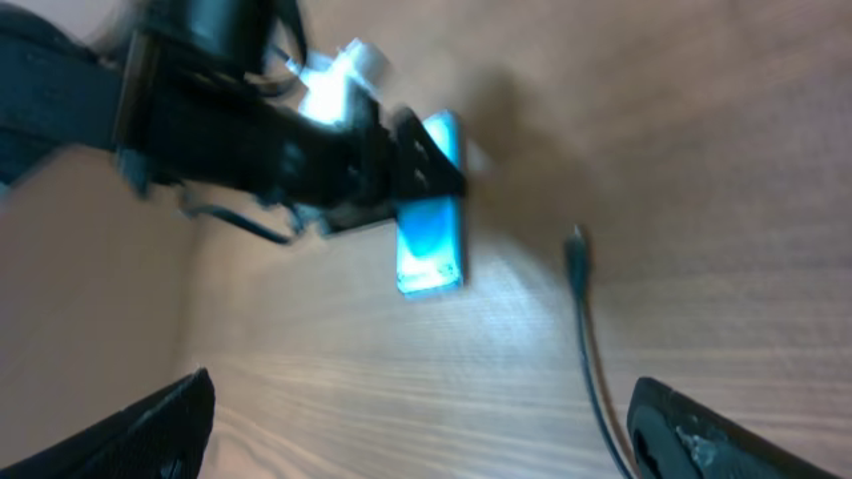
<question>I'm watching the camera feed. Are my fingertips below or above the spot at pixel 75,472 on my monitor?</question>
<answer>above</answer>
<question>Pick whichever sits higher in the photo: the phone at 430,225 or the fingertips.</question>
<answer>the phone at 430,225</answer>
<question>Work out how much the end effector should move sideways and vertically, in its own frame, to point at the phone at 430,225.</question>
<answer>0.5cm right, then 5.9cm down</answer>
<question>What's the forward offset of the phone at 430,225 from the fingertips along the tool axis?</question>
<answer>23.7cm</answer>
